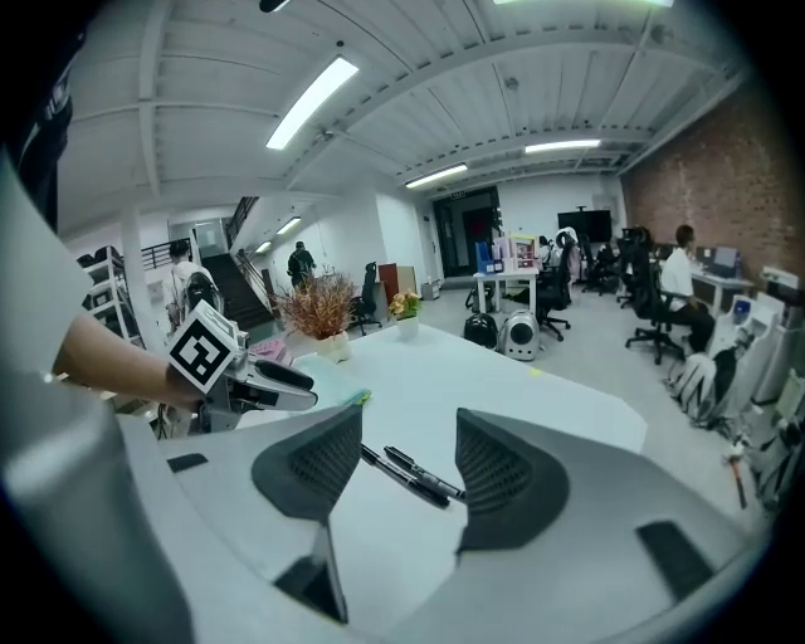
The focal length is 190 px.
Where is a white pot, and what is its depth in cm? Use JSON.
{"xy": [336, 350], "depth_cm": 49.9}
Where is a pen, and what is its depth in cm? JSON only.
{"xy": [429, 479], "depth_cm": 17.4}
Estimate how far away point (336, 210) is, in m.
3.671
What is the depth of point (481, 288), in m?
1.787
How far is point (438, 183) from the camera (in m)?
3.805
